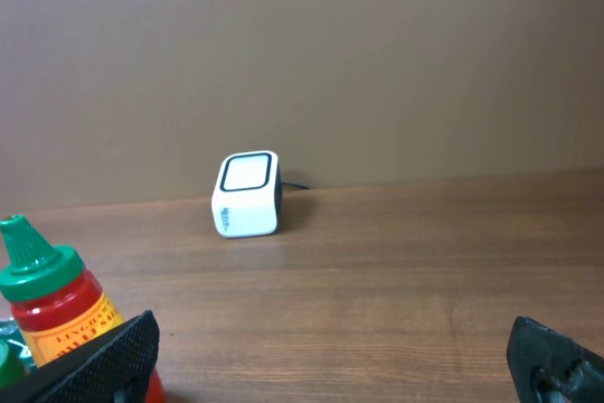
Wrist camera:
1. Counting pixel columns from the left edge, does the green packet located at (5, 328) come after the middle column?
No.
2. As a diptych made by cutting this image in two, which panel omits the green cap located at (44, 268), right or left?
Right.
